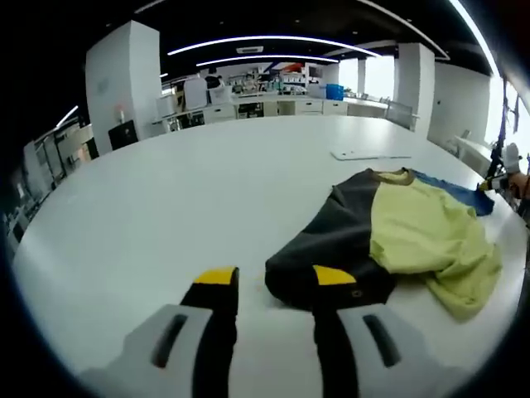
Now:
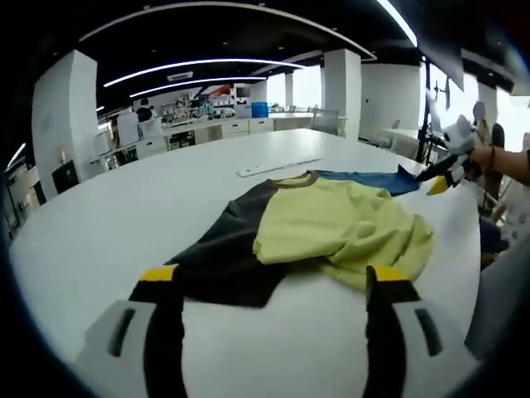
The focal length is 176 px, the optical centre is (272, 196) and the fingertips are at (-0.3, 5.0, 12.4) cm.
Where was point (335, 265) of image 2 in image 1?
[438, 281]
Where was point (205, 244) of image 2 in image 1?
[318, 236]
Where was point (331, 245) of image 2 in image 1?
[444, 260]
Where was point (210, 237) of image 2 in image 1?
[319, 227]
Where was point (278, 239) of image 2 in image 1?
[394, 243]
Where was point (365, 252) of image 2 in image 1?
[462, 273]
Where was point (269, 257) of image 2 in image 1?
[394, 265]
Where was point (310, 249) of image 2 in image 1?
[429, 261]
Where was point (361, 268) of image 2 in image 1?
[455, 288]
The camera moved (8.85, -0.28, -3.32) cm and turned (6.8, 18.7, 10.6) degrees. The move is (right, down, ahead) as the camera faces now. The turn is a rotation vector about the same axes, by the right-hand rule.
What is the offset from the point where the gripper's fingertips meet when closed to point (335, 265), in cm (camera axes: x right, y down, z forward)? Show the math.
Same point in image 1: (438, 281)
Lens distortion: too large to triangulate
Depth by eye ≈ 19.6 cm
Right of the camera ≈ 7.8 cm
Down from the camera ≈ 8.6 cm
Offset = (right, down, depth) - fingertips = (7.8, 8.6, 19.6) - (-0.3, 5.0, 12.4) = (8.1, 3.6, 7.2) cm
Is that point where the fingertips would close? no
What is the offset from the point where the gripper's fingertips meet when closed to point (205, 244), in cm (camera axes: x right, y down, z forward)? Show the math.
Same point in image 1: (318, 236)
Lens distortion: too large to triangulate
Depth by eye ≈ 21.5 cm
Right of the camera ≈ -8.8 cm
Down from the camera ≈ 6.3 cm
Offset = (right, down, depth) - fingertips = (-8.8, 6.3, 21.5) - (-0.3, 5.0, 12.4) = (-8.5, 1.3, 9.1) cm
Is that point where the fingertips would close? no
